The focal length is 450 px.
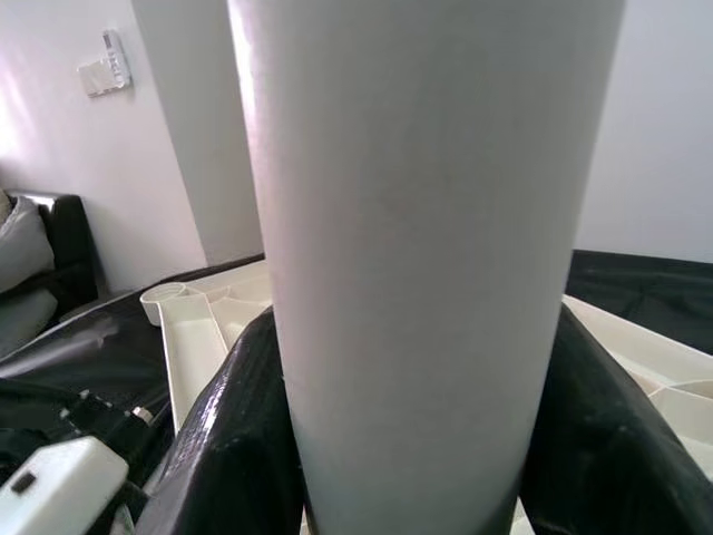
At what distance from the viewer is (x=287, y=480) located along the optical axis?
6.1cm

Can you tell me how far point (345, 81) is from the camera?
0.146 feet

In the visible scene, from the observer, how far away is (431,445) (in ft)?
0.18

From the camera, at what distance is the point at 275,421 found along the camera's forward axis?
0.06 m

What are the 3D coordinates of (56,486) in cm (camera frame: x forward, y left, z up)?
(12.2, 8.1, -6.1)

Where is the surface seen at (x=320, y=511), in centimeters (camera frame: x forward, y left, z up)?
(6.4, 0.5, -3.6)

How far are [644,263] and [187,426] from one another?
563mm

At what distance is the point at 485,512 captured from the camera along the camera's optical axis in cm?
6.1

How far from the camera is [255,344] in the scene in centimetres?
6.9

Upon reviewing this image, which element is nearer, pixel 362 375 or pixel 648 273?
pixel 362 375

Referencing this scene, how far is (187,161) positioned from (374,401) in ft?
3.46

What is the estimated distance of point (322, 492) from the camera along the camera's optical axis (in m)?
0.06

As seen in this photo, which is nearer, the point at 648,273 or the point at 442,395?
the point at 442,395

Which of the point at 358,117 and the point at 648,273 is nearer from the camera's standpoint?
the point at 358,117

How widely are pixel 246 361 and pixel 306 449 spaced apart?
1.5 centimetres

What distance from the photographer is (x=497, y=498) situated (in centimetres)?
6.1

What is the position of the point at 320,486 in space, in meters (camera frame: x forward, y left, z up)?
(0.061, 0.005, -0.031)

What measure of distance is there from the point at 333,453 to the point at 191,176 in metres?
1.05

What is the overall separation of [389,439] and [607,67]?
49 millimetres

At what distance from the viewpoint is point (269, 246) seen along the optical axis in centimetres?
5.7
